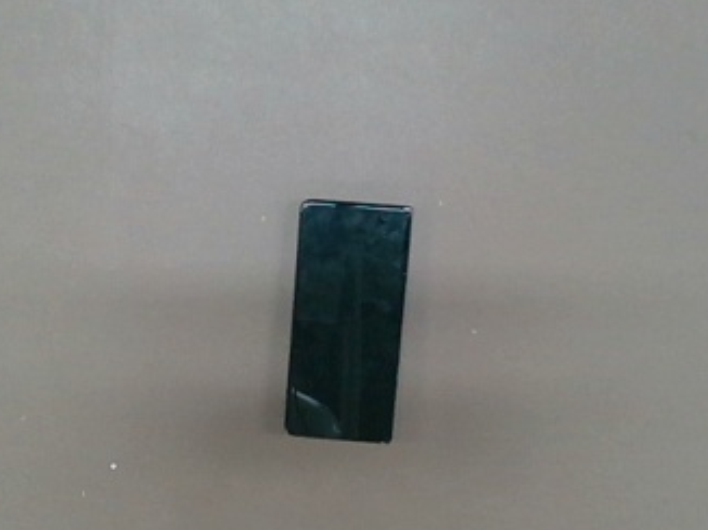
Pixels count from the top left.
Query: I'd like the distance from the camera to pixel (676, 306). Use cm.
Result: About 56.4 cm.
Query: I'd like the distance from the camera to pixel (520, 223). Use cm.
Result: About 55.1 cm.
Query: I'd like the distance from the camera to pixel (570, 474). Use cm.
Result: About 57.7 cm.
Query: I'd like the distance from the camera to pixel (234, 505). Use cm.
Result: About 56.7 cm.
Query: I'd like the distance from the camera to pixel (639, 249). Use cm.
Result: About 55.7 cm.
